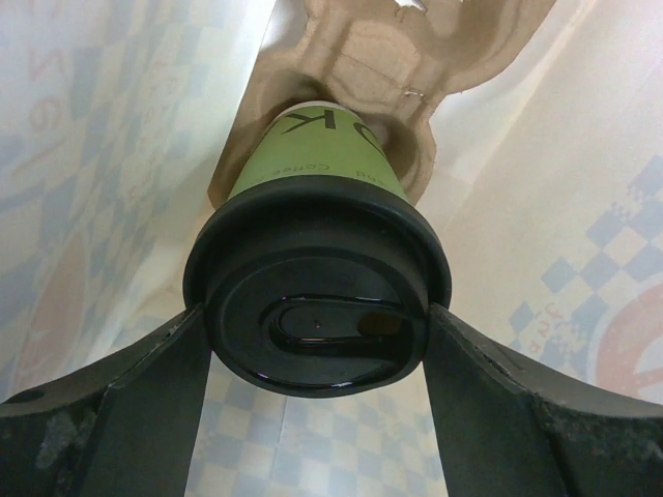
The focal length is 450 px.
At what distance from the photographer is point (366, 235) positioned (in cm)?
13.0

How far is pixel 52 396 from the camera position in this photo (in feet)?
0.24

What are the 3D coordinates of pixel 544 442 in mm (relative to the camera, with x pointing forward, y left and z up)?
(67, -32, -29)

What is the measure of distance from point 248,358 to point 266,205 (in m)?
0.05

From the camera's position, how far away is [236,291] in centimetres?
13.3

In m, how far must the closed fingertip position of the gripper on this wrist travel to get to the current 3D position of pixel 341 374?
0.02

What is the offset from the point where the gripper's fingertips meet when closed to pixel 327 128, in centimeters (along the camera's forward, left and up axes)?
(2.4, -0.4, 6.6)

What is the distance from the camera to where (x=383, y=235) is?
0.435ft

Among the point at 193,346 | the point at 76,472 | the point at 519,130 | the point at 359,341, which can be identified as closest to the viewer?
the point at 76,472

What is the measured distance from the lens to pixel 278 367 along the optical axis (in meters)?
0.15

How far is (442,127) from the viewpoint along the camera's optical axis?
261 mm

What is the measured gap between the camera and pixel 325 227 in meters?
0.13

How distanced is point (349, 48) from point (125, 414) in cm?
17.3

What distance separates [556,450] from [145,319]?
0.26m

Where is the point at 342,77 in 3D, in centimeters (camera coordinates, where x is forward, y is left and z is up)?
(20.7, -0.5, 7.9)

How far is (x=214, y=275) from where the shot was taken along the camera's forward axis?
0.444ft

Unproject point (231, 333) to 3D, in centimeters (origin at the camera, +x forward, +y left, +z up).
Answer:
(14.2, 3.2, -2.7)

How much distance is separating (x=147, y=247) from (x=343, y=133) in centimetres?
15.5

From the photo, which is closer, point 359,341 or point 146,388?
point 146,388

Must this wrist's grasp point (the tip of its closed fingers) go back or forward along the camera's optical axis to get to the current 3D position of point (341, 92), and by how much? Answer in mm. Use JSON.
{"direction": "forward", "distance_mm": 61}

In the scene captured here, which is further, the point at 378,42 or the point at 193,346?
the point at 378,42

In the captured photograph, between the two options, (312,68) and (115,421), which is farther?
(312,68)

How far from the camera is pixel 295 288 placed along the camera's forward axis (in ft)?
0.44

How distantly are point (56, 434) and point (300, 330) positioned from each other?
0.09 meters

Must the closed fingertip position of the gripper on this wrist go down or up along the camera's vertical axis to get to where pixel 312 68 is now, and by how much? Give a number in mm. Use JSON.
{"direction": "up", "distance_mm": 102}

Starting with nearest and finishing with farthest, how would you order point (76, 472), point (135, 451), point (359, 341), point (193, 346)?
point (76, 472) < point (135, 451) < point (193, 346) < point (359, 341)

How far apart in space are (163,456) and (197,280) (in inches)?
2.26
